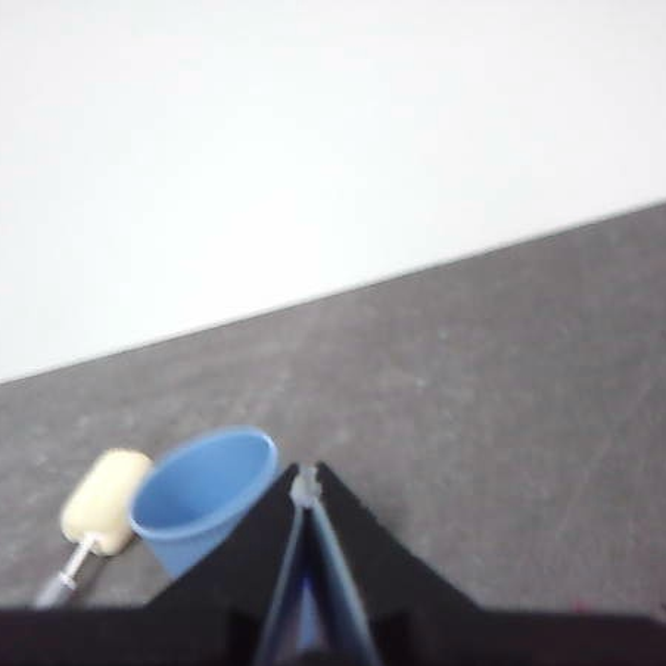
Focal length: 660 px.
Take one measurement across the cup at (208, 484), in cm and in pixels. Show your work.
True size ≈ 7.9 cm
Opposite edges: (145, 541), (266, 433)
Apparent size = sqrt((266 - 145)^2 + (541 - 433)^2) = 162 px
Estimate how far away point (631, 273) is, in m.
0.595
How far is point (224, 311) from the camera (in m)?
0.877
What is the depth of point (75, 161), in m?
0.815
